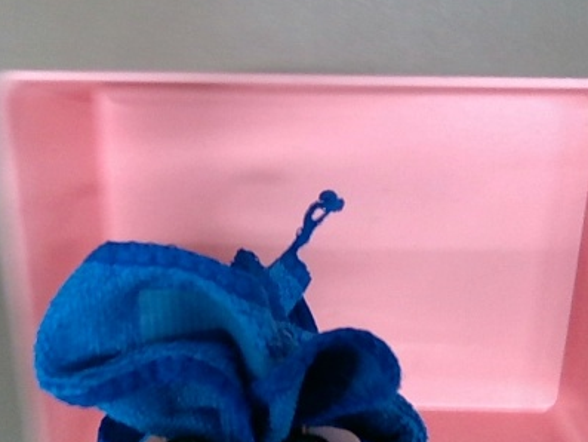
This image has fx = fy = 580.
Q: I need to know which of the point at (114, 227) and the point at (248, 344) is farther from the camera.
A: point at (114, 227)
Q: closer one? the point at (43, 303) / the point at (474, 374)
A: point at (43, 303)
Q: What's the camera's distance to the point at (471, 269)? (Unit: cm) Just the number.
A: 36.1
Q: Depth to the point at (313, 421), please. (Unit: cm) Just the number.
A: 13.4
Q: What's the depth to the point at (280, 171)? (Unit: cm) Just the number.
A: 34.6
